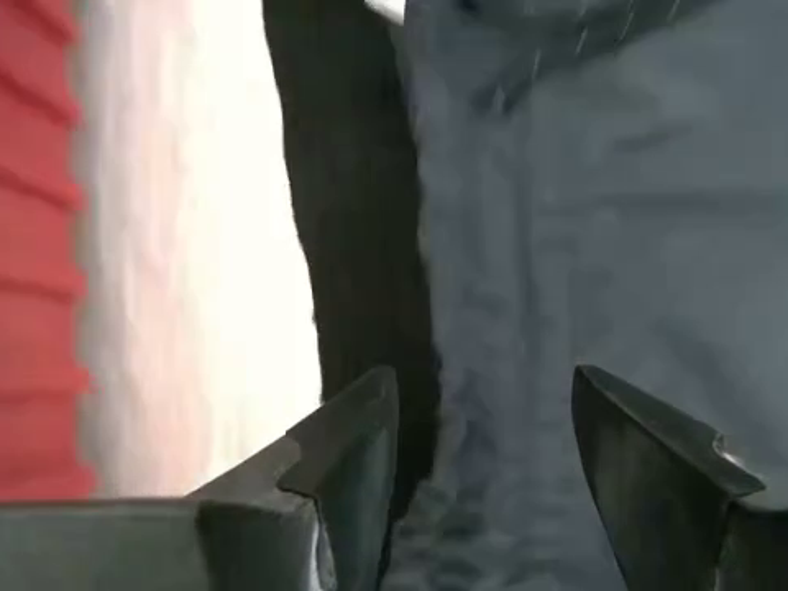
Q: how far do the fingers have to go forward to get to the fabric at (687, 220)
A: About 8.1 cm.
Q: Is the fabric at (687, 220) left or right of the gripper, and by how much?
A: Right 7.5 cm.
